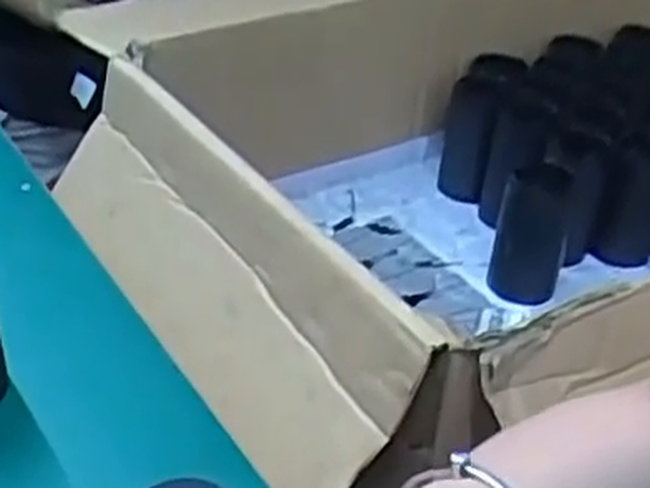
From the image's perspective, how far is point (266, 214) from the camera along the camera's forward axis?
577mm

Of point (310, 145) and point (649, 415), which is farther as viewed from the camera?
point (310, 145)

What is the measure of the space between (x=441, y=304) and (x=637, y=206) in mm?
195

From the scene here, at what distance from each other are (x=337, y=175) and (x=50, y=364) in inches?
16.29

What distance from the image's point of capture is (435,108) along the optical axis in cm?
116.7

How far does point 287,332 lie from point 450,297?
0.290 metres

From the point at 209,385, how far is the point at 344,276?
0.101 metres

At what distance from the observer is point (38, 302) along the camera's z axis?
2.000 feet

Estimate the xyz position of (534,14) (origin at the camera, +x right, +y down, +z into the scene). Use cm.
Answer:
(21.8, -24.0, 108.7)

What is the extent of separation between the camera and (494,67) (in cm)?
96.1

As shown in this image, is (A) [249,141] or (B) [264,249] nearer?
(B) [264,249]

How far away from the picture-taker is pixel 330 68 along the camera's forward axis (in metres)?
0.985

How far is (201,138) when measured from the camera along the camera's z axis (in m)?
0.641

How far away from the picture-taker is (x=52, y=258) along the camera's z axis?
0.653 metres

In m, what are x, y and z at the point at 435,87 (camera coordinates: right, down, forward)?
(0.119, -0.170, 1.122)

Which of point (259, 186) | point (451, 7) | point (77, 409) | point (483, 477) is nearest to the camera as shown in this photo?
point (483, 477)

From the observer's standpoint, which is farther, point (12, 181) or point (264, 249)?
point (12, 181)

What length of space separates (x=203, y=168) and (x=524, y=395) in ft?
0.822

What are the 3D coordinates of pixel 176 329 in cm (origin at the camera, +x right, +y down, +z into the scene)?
(-8.8, 5.1, 59.5)

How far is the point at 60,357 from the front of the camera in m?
0.578

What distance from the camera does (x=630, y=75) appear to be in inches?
38.17

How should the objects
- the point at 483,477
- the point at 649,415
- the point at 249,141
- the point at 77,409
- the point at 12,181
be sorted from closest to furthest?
the point at 483,477, the point at 649,415, the point at 77,409, the point at 12,181, the point at 249,141

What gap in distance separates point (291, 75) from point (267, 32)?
0.115 m
